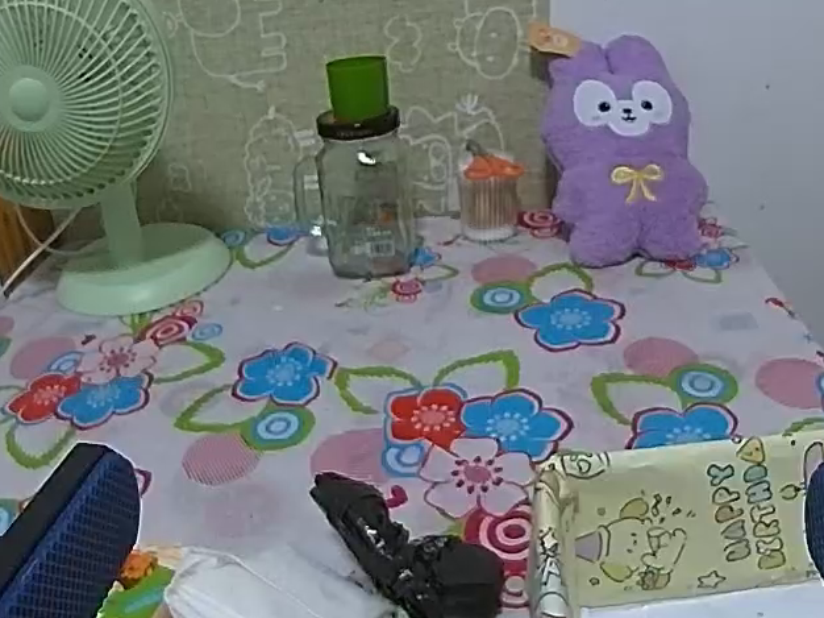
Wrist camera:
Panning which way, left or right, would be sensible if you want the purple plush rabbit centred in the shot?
right
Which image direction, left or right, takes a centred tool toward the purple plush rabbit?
right
